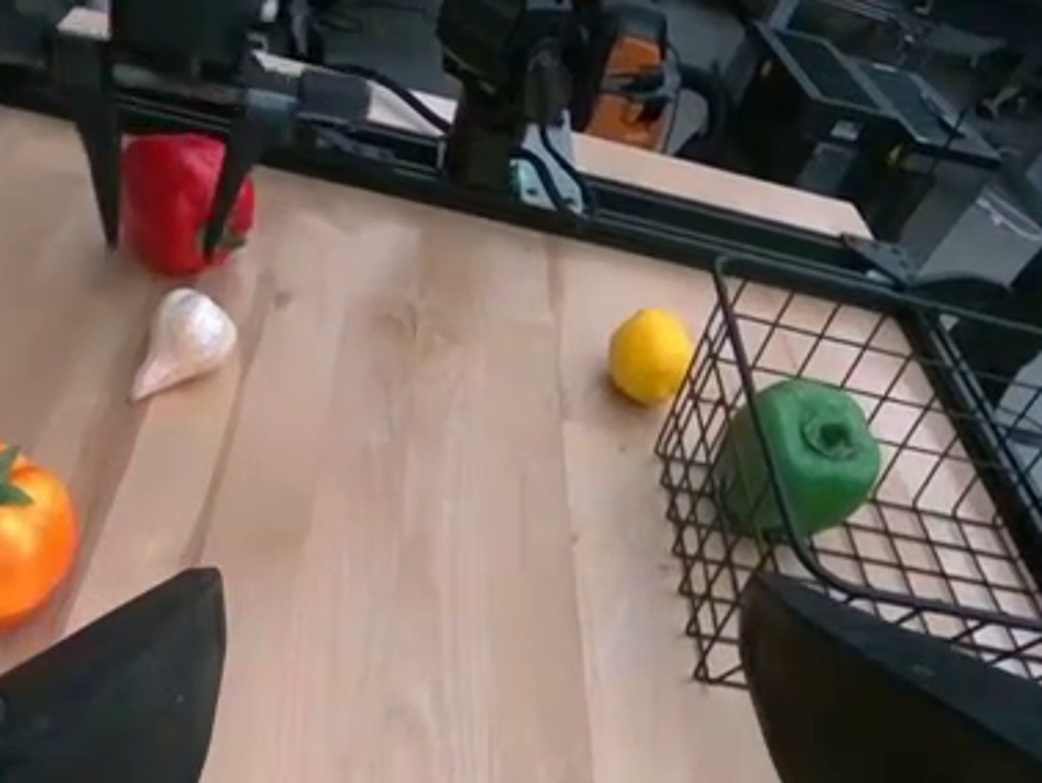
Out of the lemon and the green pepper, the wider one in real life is the green pepper.
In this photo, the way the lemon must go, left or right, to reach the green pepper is right.
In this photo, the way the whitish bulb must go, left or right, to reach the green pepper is right.
